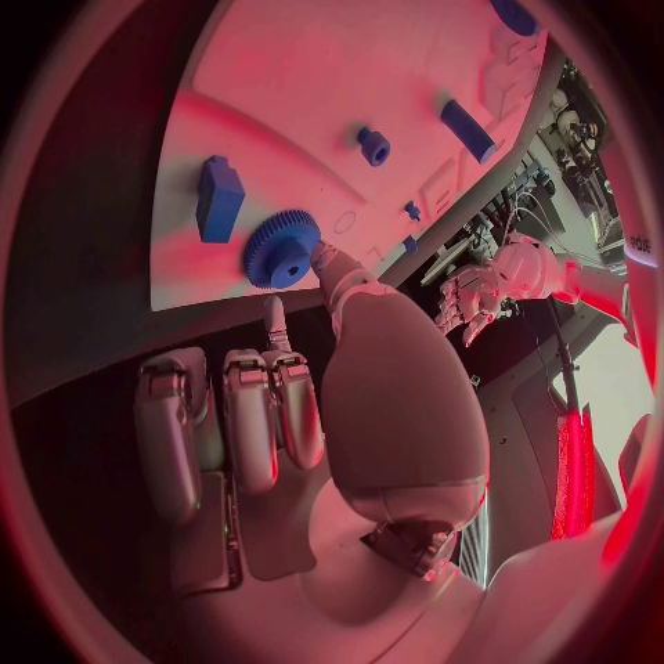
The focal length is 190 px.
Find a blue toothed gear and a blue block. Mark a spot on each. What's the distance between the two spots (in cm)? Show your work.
Blue toothed gear: pixel (277, 255), depth ≈ 11.7 cm
Blue block: pixel (220, 187), depth ≈ 5.2 cm
Difference across the image ≈ 0.5 cm
Depth difference = 11.7 - 5.2 = 6.5 cm
Total distance = √(difference across the image² + depth difference²) = √(0.5² + 6.5²) = 6.5 cm
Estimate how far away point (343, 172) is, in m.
0.094
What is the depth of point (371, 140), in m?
0.071
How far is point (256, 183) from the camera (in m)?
0.082
